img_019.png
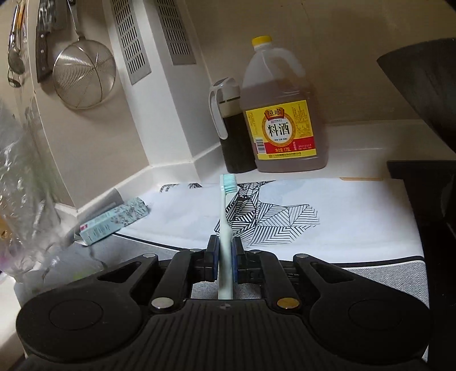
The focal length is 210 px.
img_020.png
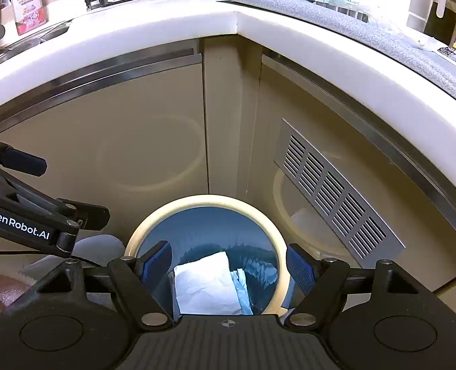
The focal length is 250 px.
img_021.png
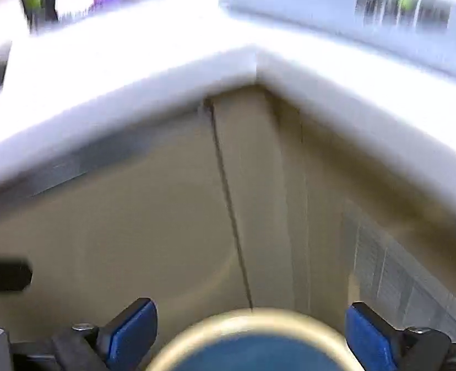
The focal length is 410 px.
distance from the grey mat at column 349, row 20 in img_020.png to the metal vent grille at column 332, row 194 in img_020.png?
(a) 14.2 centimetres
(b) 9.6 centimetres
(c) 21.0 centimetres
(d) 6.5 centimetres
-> c
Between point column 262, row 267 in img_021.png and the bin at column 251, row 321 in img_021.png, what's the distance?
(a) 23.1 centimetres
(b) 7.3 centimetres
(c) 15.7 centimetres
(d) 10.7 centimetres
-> b
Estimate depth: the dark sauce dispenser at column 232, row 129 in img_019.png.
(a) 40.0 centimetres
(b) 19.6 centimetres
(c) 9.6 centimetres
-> a
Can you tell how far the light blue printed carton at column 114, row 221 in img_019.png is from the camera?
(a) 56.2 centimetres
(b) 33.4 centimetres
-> b
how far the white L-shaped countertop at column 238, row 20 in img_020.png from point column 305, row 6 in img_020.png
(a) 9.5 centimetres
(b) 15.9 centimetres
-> a
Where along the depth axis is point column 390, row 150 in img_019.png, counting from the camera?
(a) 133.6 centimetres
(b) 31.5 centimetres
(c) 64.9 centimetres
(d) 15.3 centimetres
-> b
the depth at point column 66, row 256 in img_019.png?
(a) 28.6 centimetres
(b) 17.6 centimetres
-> a
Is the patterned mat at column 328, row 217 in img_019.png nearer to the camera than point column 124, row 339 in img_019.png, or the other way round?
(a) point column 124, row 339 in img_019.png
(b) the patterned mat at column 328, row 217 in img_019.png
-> a
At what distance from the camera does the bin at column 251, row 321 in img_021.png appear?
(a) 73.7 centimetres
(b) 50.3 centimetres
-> b
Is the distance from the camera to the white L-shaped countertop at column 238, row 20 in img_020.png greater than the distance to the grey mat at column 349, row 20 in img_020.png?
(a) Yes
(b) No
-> a
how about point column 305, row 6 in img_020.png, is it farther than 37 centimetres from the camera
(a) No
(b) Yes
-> a
